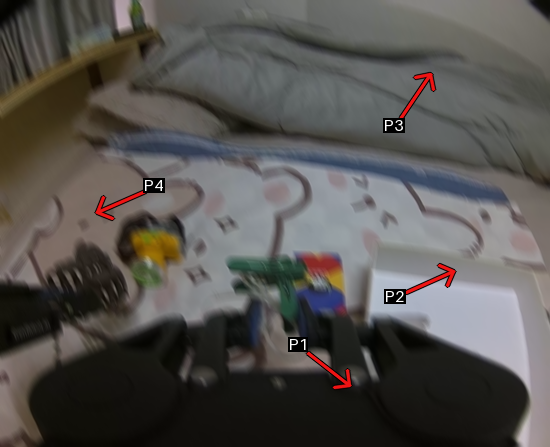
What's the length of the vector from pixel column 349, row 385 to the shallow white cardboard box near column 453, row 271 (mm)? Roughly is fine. 310
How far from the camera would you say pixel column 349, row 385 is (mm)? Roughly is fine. 52
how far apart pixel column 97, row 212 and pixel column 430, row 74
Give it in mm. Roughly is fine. 927
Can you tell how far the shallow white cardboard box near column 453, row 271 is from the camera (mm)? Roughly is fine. 278
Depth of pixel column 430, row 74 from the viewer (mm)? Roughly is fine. 547
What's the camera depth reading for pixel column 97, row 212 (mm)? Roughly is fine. 401
